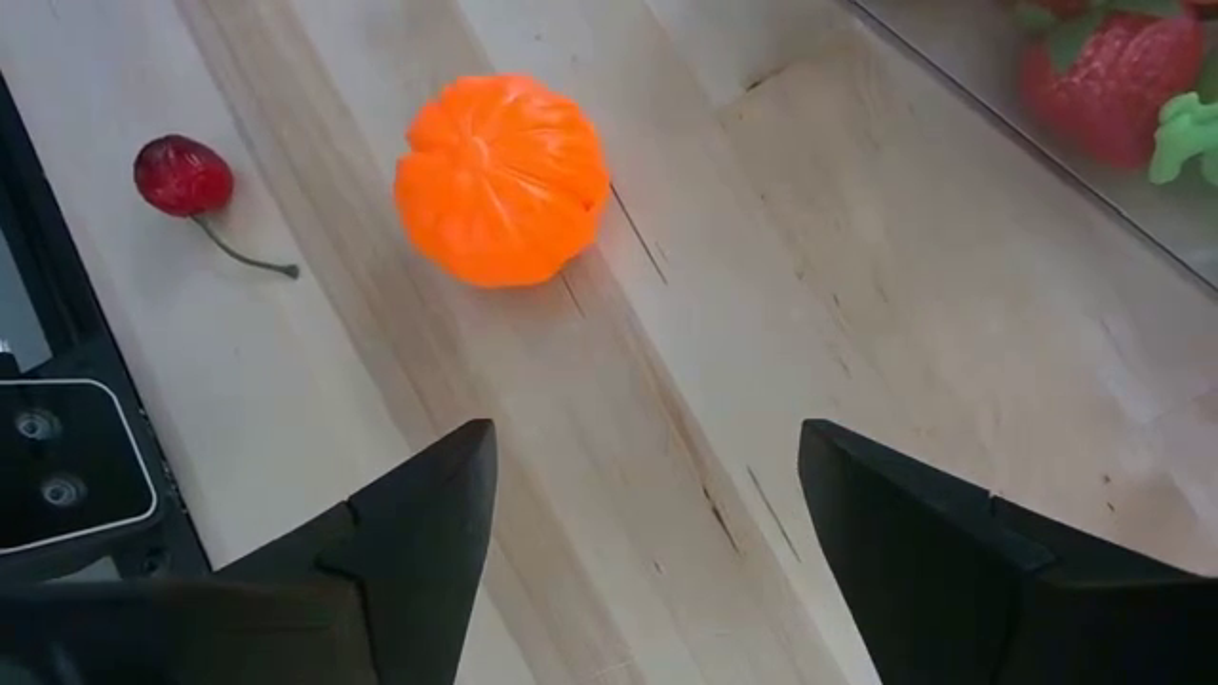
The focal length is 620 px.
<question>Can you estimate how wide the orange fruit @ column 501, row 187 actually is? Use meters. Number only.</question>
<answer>0.045</answer>
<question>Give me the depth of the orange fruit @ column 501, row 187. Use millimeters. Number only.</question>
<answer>137</answer>
